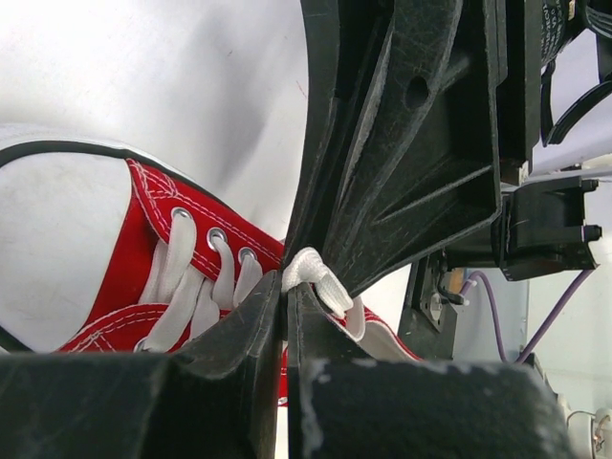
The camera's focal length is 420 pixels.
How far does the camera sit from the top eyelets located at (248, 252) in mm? About 170 mm.
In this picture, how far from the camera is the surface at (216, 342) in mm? About 83 mm.
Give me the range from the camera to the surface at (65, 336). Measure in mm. About 117 mm.
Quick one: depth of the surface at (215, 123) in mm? About 225 mm.
